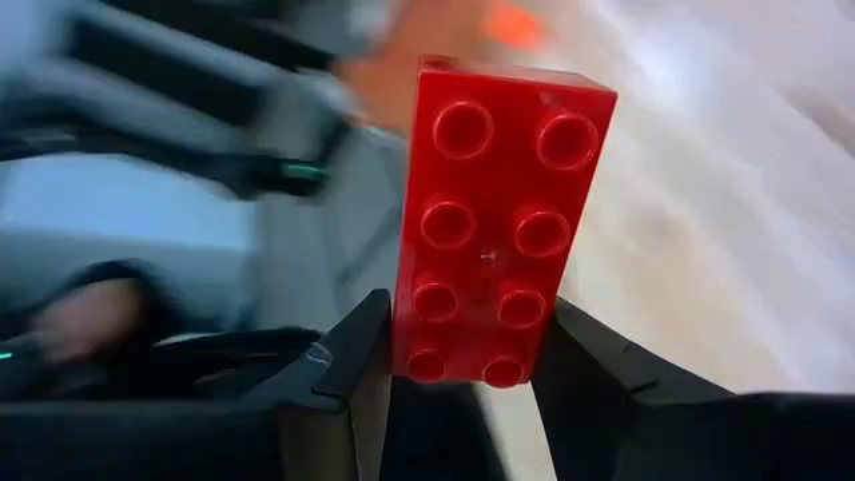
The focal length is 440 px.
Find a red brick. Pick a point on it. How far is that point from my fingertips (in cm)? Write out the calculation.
Where the fingertips would meet: pixel (468, 310), depth ≈ 10.9 cm
Red brick: pixel (494, 219), depth ≈ 7.6 cm
Ahead = object depth - fingertip depth = 7.6 - 10.9 = -3.3 cm
Right of the fingertips ≈ 0.2 cm
Down from the fingertips ≈ -2.1 cm
Distance = sqrt(ahead^2 + right^2 + down^2) = sqrt((-3.3)^2 + 0.2^2 + (-2.1)^2) = 3.9 cm
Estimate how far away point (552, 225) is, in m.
0.076
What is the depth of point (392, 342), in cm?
8.9
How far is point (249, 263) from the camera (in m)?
3.731
